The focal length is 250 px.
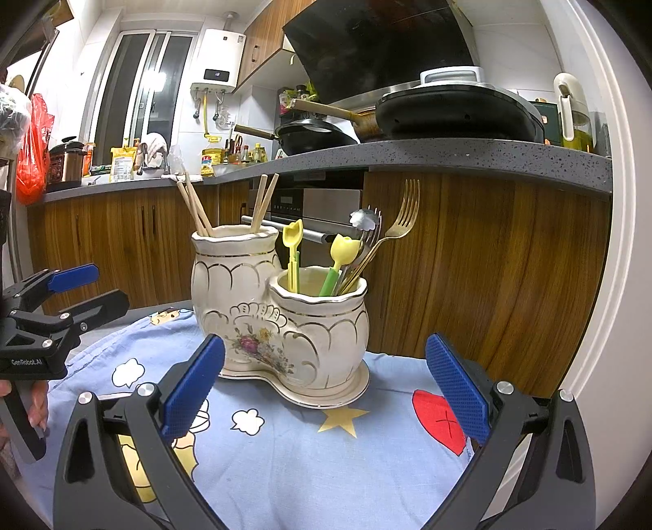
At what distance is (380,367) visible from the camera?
0.268 metres

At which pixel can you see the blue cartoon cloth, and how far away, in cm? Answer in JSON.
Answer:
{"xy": [310, 457], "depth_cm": 15.6}

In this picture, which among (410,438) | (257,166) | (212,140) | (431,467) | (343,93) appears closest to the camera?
(431,467)

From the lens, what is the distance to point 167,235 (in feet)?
3.758

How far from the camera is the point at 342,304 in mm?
178

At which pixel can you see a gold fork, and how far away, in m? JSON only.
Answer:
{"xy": [401, 222], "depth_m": 0.216}

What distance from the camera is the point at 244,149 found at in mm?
1483

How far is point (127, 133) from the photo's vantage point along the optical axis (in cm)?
126.3

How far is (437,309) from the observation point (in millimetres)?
372

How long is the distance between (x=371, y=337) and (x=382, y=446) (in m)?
0.340

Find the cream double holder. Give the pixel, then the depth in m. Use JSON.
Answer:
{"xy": [281, 318], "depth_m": 0.186}

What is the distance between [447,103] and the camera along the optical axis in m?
0.255

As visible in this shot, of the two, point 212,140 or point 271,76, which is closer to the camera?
point 271,76

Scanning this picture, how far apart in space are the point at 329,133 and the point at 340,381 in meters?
0.983

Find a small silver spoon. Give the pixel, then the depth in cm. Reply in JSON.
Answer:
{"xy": [364, 218], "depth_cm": 22.6}

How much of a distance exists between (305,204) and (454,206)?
0.388m

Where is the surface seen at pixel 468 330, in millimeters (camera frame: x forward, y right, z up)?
(331, 223, -97)

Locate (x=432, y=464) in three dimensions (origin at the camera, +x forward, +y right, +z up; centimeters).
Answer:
(14.0, 8.8, -15.8)

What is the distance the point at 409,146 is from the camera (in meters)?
0.342

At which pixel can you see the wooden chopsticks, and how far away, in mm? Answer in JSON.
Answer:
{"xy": [196, 212], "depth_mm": 213}

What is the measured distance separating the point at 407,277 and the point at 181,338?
366mm

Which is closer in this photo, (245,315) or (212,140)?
(245,315)
